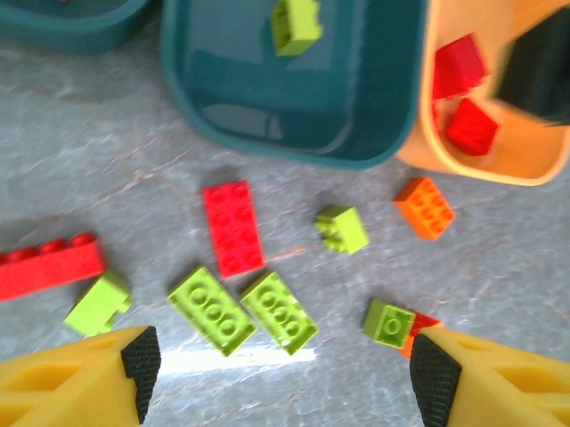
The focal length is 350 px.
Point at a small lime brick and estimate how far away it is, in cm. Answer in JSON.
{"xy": [387, 321], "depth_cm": 29.0}
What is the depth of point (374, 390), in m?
0.315
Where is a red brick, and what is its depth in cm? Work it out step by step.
Position in the image: (233, 227)
Opposite edges: (224, 184), (244, 273)
Size in the image = sqrt((244 - 224)^2 + (273 - 184)^2) = 91 px
True size: about 6.3 cm
Distance from the camera = focal length * true size / size in the image = 350 * 6.3 / 91 = 24.2 cm
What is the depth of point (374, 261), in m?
0.308
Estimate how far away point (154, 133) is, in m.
0.238
